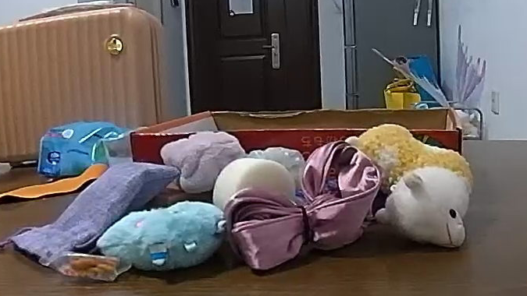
1. Is the blue plush too wide to fit in the gripper, which opens to 9 cm?
Nope
2. Against the pink satin bow, is the purple cloth pouch positioned right or left in this shot?
Left
3. Which side of the image would the blue plush move toward on its way to the pink satin bow, the left or the right?
Right
4. Toward the purple cloth pouch seen at (90, 215), how far does the white sponge roll seen at (248, 183) need to go in each camera direction: left/right, up/down, forward/back? Use cm.
Left: 12.3 cm, down: 2.4 cm, forward: 0.2 cm
5. If the white sponge roll were slid to the blue plush, which way would it move in the image, down or up?
Down
